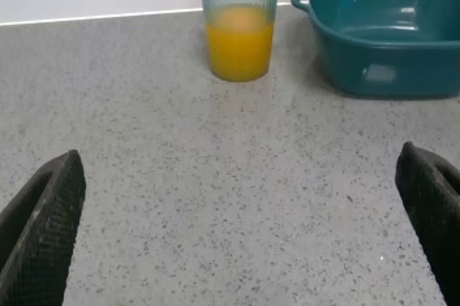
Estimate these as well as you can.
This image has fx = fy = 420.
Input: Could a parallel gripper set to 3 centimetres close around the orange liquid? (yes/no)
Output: No.
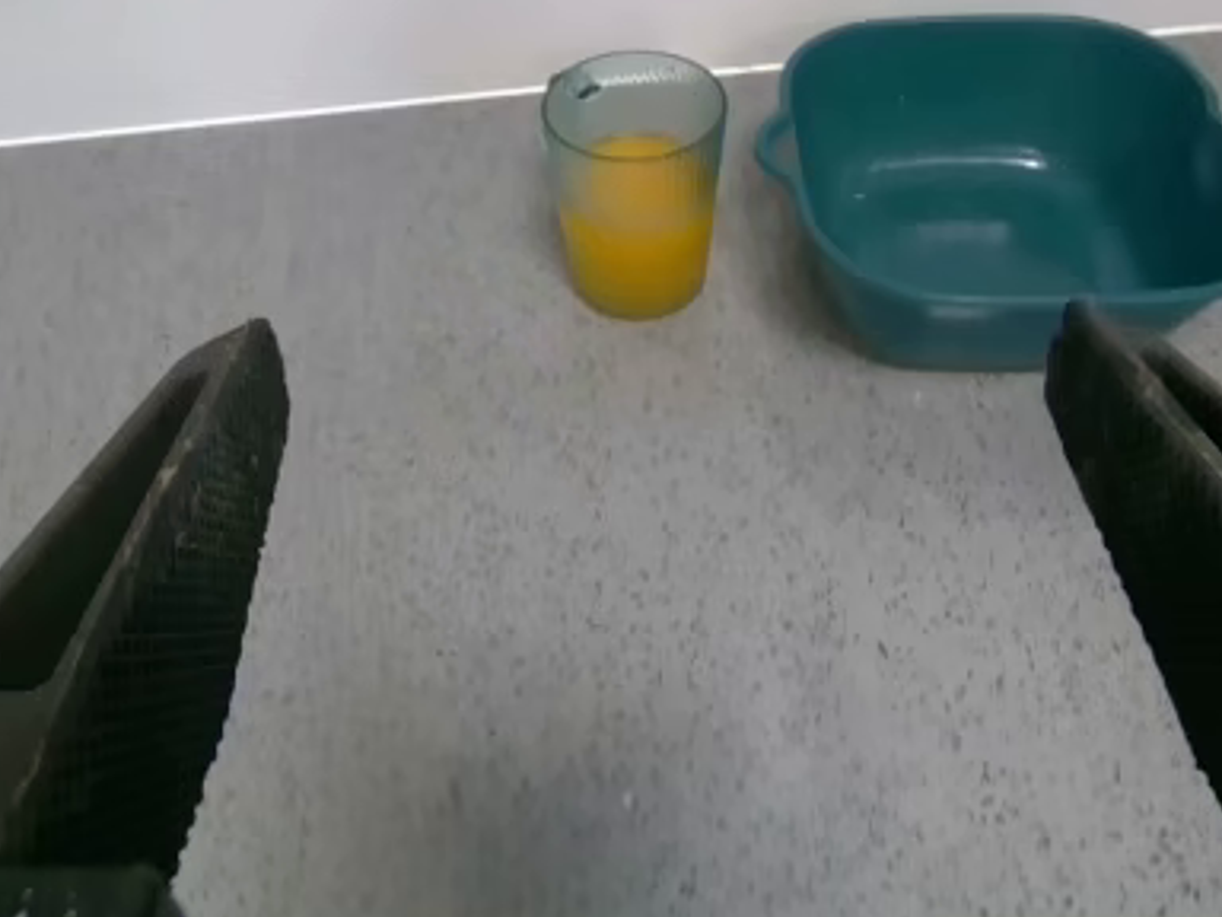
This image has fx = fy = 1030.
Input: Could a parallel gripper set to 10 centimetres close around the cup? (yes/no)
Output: Yes.
